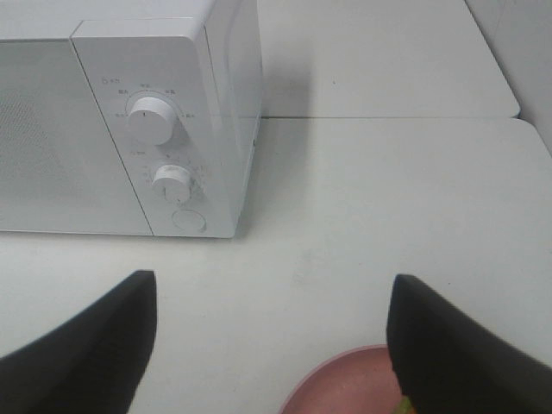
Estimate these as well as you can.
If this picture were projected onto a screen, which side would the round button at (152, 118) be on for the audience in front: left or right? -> left
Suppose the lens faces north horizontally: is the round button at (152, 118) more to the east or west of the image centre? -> west
